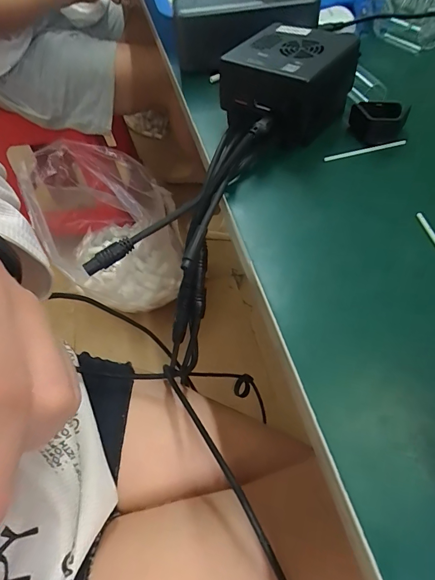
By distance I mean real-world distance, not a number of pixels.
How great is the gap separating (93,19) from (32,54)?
0.499 ft

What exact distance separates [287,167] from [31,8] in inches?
30.06

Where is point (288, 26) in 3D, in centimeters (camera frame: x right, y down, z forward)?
(5.2, -19.6, 26.7)

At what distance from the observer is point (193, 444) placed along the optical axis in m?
0.327

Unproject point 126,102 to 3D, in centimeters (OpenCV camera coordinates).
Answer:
(-21.5, -44.4, 84.8)

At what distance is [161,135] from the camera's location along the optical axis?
1487 millimetres

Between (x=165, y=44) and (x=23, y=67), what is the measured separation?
55.9 centimetres

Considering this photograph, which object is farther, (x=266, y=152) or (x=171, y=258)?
(x=171, y=258)

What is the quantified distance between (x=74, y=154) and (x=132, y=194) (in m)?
0.156

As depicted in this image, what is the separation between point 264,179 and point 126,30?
764 millimetres

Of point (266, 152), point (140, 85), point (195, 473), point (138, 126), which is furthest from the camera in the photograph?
point (138, 126)

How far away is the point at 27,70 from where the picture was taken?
0.756 metres

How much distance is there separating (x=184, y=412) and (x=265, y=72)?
0.940ft

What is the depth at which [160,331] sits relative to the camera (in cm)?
101.3

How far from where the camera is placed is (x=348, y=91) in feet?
0.945

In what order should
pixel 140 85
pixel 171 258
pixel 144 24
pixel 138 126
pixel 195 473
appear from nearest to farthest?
pixel 195 473, pixel 144 24, pixel 140 85, pixel 171 258, pixel 138 126

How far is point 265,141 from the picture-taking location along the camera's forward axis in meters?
0.249

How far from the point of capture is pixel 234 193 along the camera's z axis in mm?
245

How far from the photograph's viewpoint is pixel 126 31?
79.1 centimetres

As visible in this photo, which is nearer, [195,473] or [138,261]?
[195,473]

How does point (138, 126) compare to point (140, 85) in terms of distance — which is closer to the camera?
point (140, 85)

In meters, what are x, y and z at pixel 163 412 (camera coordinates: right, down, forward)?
(-0.051, 0.115, 0.336)

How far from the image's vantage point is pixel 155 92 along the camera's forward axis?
2.665ft
